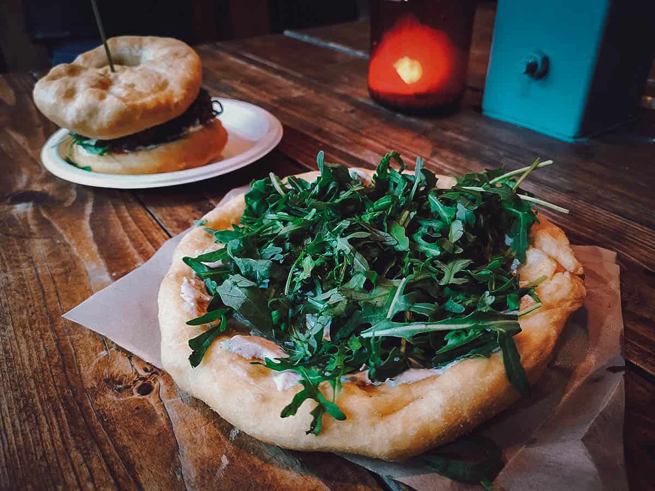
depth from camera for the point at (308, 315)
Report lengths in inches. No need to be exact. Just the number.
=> 16
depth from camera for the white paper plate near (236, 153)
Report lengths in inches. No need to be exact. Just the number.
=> 26
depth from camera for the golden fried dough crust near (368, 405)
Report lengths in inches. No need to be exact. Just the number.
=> 14
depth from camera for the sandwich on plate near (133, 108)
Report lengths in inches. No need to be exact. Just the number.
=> 23
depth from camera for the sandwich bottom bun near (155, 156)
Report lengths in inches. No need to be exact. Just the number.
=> 24
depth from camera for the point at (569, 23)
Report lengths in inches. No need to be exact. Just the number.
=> 25
